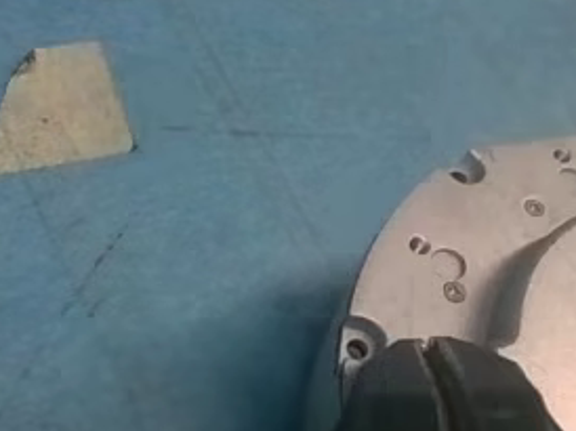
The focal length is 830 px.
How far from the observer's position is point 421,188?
5.16 inches

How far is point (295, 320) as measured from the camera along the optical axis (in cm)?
14.4

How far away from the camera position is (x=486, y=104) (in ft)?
0.662

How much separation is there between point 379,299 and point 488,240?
0.070 ft

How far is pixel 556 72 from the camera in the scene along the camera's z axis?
0.727ft

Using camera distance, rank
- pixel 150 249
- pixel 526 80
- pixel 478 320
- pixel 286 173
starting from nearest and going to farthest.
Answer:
pixel 478 320, pixel 150 249, pixel 286 173, pixel 526 80

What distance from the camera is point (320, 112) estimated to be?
0.577 ft

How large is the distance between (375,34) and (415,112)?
0.074 feet

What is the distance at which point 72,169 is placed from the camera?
0.144 metres

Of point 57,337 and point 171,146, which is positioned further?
point 171,146

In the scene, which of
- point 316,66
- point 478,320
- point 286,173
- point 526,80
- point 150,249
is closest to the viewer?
point 478,320

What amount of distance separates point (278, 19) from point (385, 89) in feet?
0.092

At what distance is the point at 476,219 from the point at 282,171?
46 mm

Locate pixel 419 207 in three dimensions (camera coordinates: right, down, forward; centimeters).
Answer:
(2.1, -0.1, 12.9)

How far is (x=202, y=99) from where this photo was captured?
164 mm

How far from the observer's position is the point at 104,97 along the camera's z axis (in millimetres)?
155

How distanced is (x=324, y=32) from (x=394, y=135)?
0.029m

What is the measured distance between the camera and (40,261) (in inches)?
5.20

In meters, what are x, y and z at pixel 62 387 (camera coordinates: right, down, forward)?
(-0.033, 0.026, 0.122)

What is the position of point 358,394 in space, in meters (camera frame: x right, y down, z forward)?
(0.007, 0.017, 0.079)

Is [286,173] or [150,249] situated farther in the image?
[286,173]

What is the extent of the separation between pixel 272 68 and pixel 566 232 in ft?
0.253

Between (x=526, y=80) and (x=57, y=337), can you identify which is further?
(x=526, y=80)
